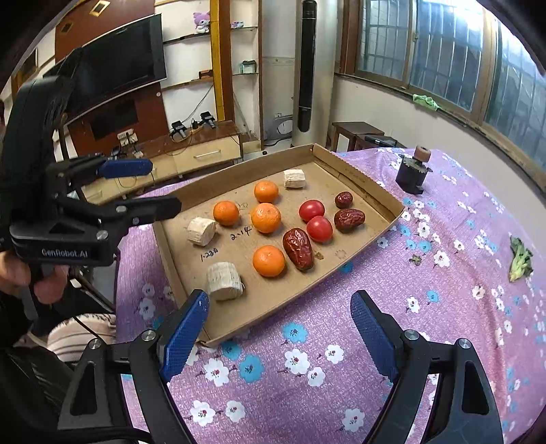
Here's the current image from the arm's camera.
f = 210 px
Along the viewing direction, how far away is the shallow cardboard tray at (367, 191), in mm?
305

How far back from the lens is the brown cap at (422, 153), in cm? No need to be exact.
30

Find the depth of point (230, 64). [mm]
1358

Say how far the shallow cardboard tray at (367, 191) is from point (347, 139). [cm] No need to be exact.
149

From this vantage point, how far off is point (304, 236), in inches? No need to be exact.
9

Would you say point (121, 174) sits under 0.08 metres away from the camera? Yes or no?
No

